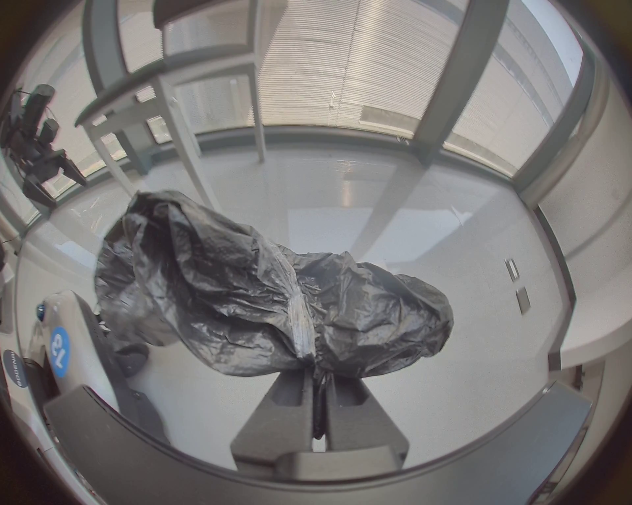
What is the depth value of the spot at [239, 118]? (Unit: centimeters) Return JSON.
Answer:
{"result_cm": 64.2}
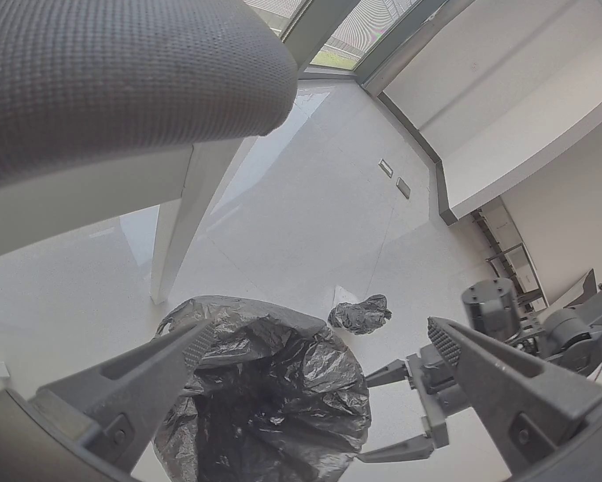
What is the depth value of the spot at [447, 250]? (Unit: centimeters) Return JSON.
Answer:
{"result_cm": 131.7}
